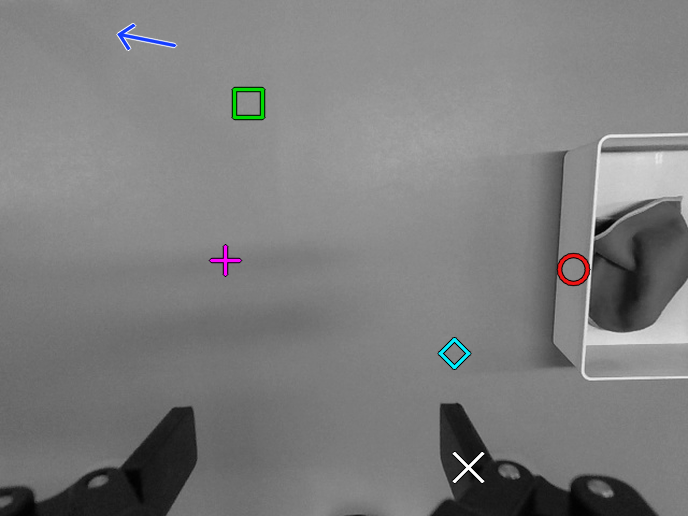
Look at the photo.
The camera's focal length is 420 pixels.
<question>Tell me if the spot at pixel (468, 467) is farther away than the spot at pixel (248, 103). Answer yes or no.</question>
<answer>no</answer>
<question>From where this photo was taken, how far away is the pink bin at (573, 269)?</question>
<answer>58.5cm</answer>
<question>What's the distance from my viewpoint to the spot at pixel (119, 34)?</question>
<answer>59.0cm</answer>
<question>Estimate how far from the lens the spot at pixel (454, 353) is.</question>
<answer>66.0cm</answer>
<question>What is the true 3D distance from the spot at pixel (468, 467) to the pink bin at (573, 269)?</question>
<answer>55.3cm</answer>
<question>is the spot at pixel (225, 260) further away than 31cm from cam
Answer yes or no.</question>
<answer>yes</answer>
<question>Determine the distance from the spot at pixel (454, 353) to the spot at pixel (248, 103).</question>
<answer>49.2cm</answer>
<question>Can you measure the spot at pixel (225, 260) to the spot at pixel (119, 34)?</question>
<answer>35.5cm</answer>
